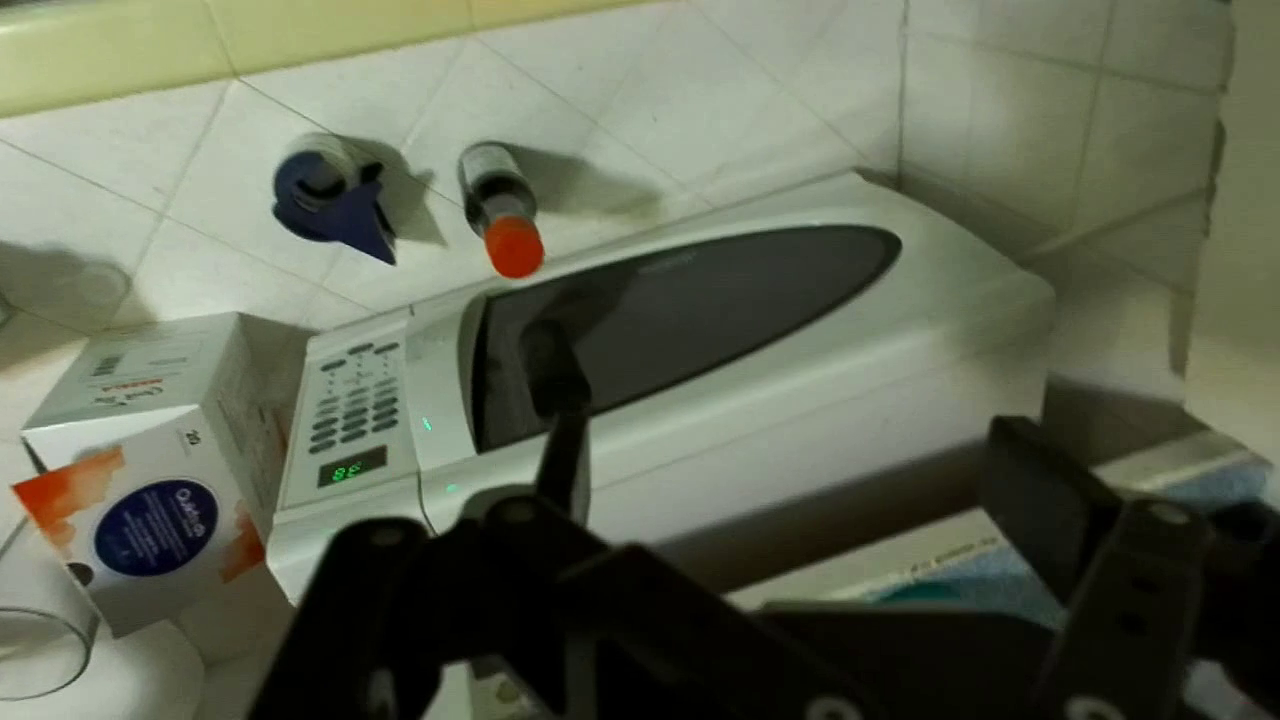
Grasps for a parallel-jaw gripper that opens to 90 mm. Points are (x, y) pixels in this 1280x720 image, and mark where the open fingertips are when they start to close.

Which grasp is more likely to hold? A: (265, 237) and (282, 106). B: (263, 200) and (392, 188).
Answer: B

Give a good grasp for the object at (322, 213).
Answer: [[329, 244], [358, 136]]

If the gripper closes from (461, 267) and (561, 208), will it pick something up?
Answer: Yes

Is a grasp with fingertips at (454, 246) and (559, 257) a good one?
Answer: Yes

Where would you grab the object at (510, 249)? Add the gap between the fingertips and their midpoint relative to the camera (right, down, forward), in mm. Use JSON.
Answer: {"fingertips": [[465, 245], [548, 213]], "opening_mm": 52, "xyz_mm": [-82, -80, 437]}

